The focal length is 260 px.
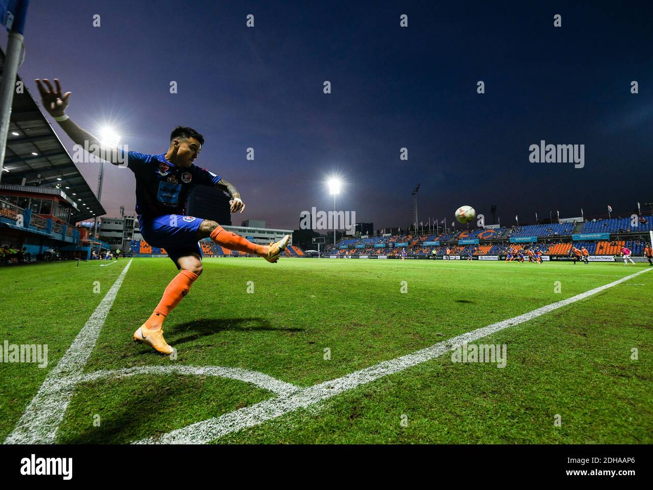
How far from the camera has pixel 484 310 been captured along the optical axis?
4080mm

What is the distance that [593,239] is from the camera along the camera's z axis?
130 ft

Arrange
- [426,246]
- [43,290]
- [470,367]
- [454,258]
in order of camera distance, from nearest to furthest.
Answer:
[470,367] < [43,290] < [454,258] < [426,246]

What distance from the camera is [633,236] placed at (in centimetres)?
3658

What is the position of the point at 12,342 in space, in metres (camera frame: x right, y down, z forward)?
(-2.96, 0.92, 2.49)

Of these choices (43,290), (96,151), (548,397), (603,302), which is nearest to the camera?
(548,397)

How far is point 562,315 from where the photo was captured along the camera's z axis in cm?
371

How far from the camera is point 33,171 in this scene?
23.6 metres

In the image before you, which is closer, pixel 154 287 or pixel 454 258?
pixel 154 287

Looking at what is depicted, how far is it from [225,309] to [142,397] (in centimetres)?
257

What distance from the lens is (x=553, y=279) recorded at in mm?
8996

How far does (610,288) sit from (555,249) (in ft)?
154

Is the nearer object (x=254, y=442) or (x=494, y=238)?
(x=254, y=442)

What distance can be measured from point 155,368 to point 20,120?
75.4 ft

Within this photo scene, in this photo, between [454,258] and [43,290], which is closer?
[43,290]

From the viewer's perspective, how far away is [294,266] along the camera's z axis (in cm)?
1854

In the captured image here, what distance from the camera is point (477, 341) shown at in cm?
266

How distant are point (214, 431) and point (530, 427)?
1562 millimetres

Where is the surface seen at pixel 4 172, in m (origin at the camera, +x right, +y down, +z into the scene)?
(-28.32, -6.37, 23.30)

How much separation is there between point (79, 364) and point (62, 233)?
3157 cm

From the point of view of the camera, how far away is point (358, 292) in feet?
19.5

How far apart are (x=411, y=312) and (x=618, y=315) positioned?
9.48 feet
